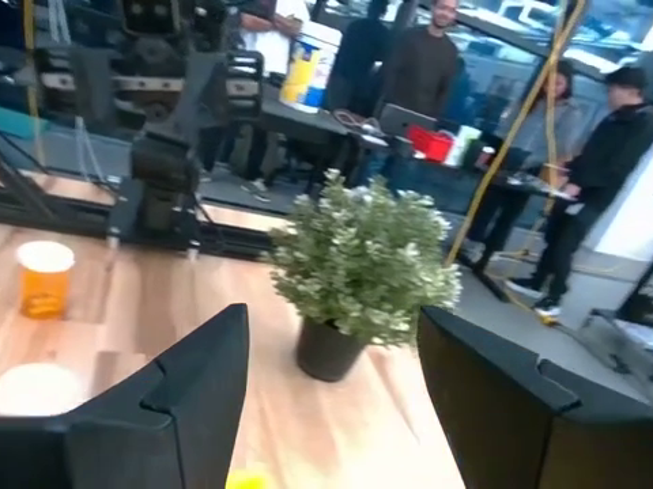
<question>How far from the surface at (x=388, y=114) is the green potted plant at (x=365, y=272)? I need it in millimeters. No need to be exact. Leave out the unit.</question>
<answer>2404</answer>
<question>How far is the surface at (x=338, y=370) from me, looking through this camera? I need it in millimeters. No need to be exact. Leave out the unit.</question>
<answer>478</answer>
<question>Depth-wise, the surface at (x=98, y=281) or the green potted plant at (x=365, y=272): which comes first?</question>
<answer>green potted plant at (x=365, y=272)</answer>
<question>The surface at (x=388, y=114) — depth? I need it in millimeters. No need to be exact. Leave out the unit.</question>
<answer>2647</answer>
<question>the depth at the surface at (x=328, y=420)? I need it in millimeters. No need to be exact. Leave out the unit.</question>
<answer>439</answer>
